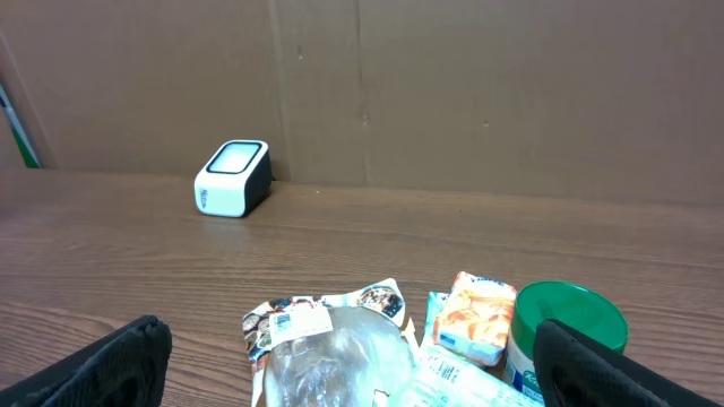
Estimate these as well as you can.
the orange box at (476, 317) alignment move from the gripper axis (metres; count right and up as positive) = 0.091, -0.129
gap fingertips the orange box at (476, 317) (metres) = 0.219
